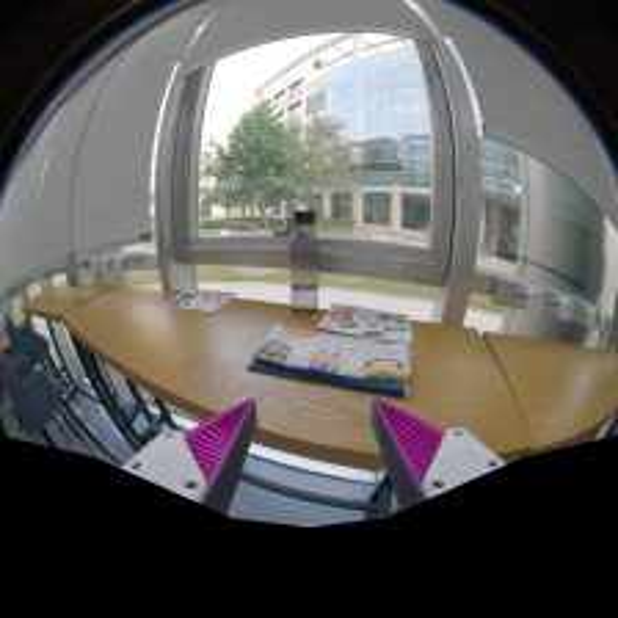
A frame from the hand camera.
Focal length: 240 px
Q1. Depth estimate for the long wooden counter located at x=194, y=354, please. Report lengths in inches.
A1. 13.2 in

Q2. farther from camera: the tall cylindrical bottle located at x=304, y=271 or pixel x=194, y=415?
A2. The tall cylindrical bottle located at x=304, y=271

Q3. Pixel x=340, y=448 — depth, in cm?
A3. 19.9 cm

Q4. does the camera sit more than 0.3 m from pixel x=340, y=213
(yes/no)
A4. Yes

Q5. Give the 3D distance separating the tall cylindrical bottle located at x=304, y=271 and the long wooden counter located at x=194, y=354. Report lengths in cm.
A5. 25.6 cm

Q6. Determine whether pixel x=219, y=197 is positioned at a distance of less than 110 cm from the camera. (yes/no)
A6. Yes

